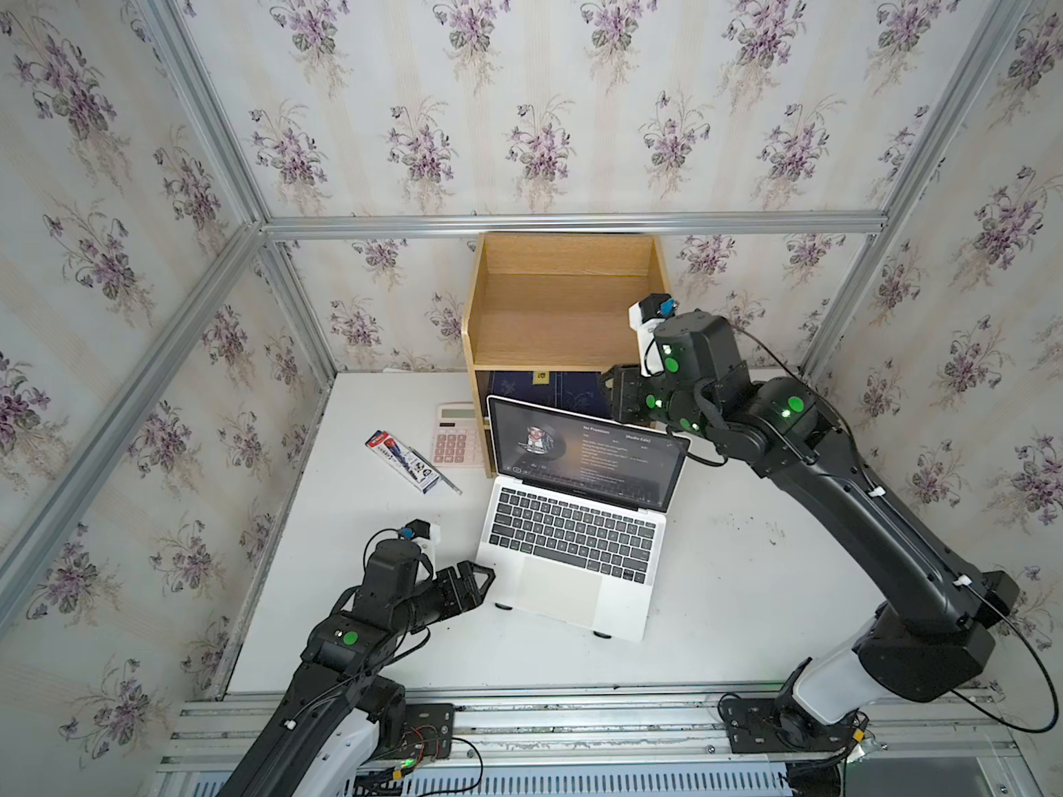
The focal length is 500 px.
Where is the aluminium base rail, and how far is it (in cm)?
(640, 746), 73.9 cm
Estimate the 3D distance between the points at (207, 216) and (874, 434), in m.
1.325
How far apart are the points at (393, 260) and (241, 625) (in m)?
0.748
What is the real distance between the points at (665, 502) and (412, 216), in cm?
71.5
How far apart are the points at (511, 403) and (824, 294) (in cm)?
81.2
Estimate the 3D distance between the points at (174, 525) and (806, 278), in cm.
126.7
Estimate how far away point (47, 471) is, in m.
0.575
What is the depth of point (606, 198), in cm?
96.6
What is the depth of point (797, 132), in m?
0.876
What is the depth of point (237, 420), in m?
0.924
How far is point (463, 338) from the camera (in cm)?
74.4
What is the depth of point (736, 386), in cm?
47.6
